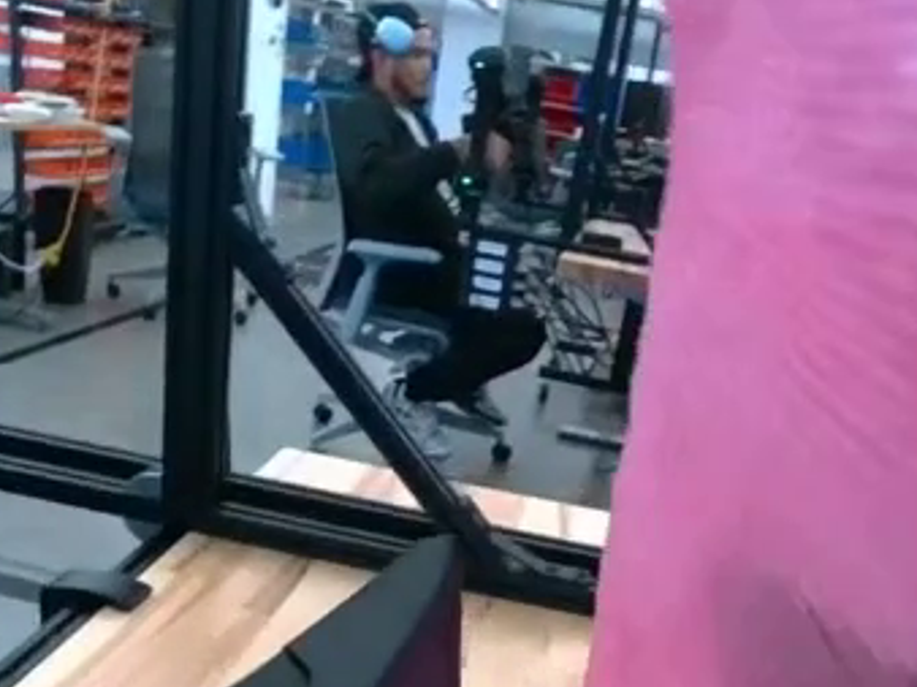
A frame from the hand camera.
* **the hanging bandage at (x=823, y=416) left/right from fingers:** Right by 1.7 cm
